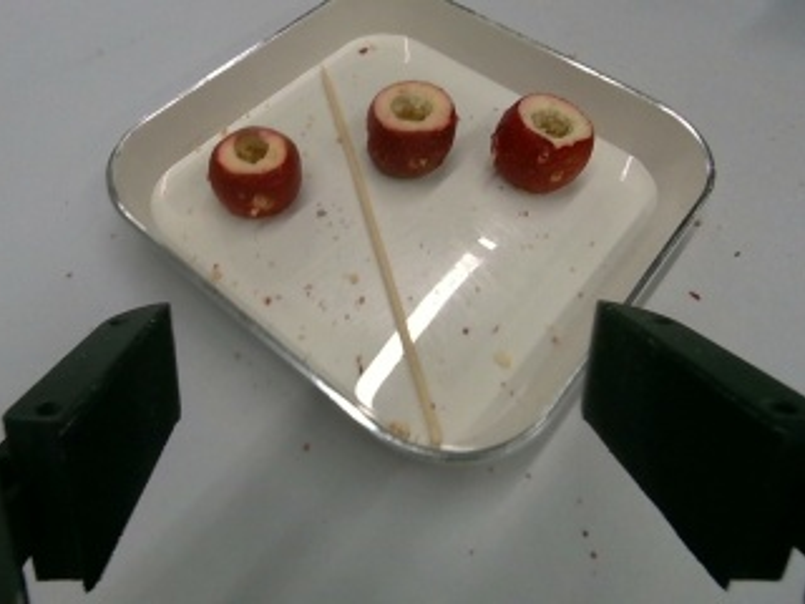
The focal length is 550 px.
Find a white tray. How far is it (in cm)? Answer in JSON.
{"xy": [509, 257], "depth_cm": 17.0}
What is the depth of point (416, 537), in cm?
13.2
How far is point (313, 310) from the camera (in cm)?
16.0
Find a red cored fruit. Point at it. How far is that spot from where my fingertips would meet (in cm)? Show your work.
Where the fingertips would meet: at (369, 338), depth ≈ 11.4 cm
Red cored fruit: at (542, 137), depth ≈ 16.5 cm
Forward = object depth - fingertip depth = 16.5 - 11.4 = 5.1 cm
Right of the fingertips ≈ 5.7 cm
Down from the fingertips ≈ -5.8 cm
Total distance = √(forward² + right² + down²) = √(5.1² + 5.7² + (-5.8)²) = 9.6 cm
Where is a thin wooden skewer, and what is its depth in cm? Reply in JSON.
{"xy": [426, 406], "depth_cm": 14.5}
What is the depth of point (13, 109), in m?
0.208
